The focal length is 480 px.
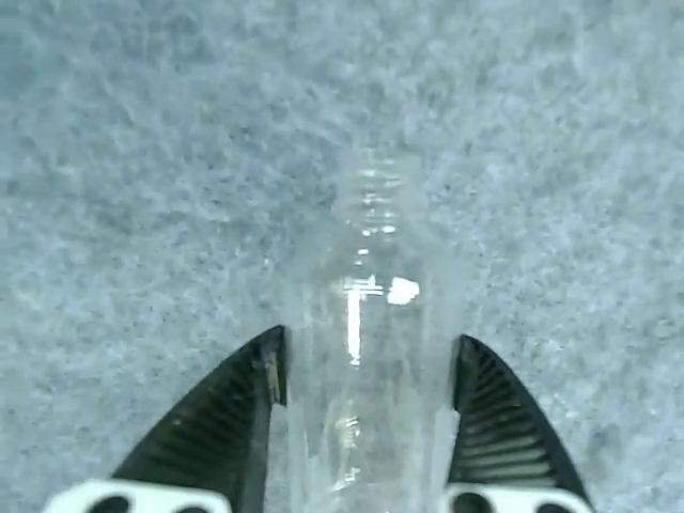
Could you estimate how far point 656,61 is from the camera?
0.360ft

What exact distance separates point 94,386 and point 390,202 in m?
0.102

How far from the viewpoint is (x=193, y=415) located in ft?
0.298

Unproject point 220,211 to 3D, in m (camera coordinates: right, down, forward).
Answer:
(-0.034, -0.012, 0.122)

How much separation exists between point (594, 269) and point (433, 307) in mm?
44

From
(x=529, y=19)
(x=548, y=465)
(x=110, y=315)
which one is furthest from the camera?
(x=110, y=315)

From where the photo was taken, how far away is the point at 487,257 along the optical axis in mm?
127

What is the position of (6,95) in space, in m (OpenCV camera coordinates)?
(-0.081, -0.038, 0.112)

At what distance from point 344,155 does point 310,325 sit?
45 mm

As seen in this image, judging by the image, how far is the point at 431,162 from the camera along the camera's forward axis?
0.386 feet

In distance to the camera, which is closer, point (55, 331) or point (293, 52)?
point (293, 52)

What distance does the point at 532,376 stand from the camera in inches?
5.55

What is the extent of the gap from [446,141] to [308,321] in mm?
57

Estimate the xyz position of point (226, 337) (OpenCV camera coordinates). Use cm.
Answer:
(-3.6, 2.3, 13.6)

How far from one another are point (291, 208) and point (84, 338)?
0.071 m

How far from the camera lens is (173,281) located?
12.9 centimetres

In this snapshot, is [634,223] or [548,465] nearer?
[548,465]

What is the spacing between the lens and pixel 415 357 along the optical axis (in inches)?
5.12

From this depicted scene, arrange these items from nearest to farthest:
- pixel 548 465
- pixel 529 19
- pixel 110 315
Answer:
pixel 548 465 → pixel 529 19 → pixel 110 315

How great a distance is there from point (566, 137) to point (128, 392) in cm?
13.9

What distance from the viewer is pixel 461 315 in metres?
0.130

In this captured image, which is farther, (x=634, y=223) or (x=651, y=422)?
(x=651, y=422)

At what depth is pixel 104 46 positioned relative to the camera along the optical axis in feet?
0.355
